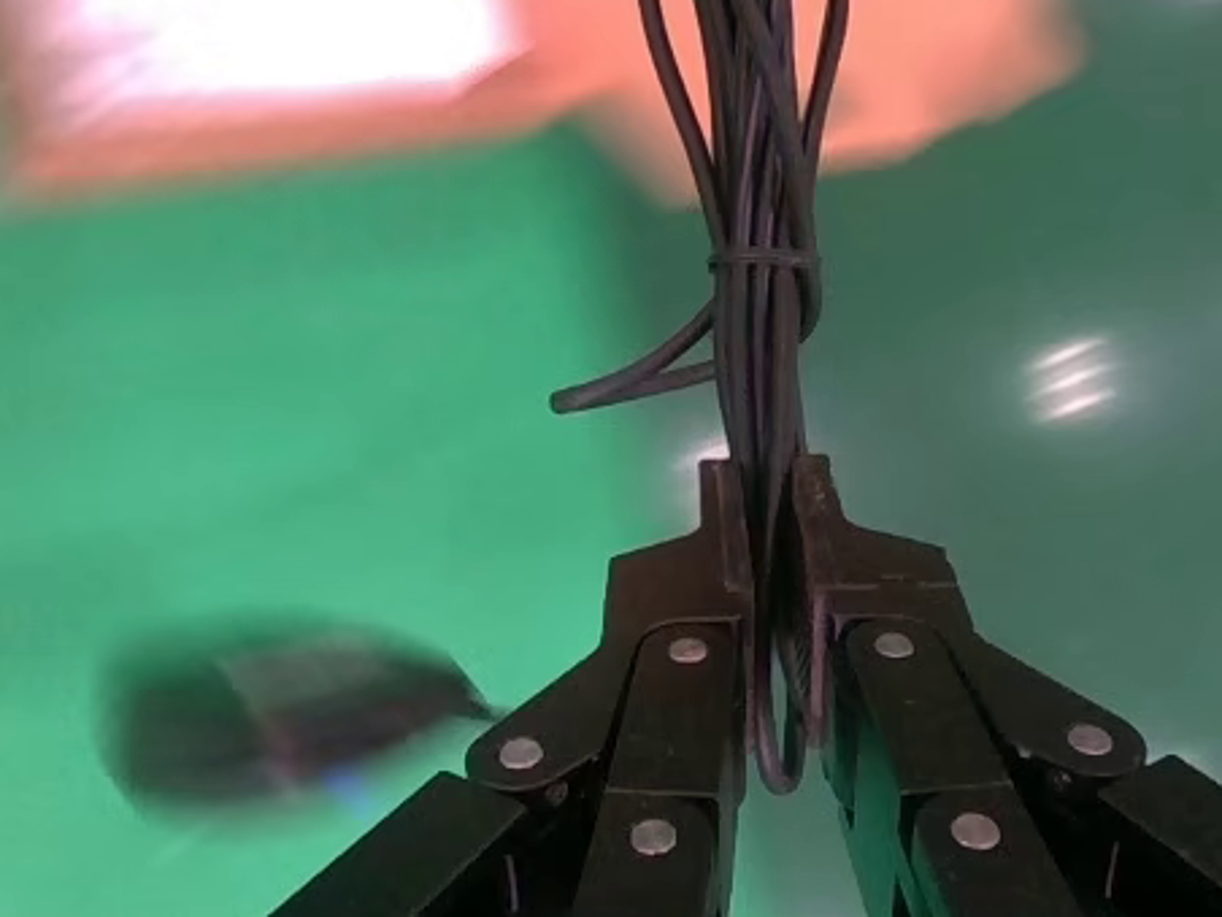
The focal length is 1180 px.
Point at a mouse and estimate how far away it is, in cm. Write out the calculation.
Location: (269, 712)
Opposite edges: (98, 734), (470, 680)
Size in the image = √((470 - 98)² + (734 - 680)²) = 376 px
Physical size ≈ 12.2 cm
Depth = focal length × physical size / size in the image = 1180 × 12.2 / 376 = 38.3 cm
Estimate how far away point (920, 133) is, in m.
0.541
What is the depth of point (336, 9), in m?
0.405
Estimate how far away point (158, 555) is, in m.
0.371
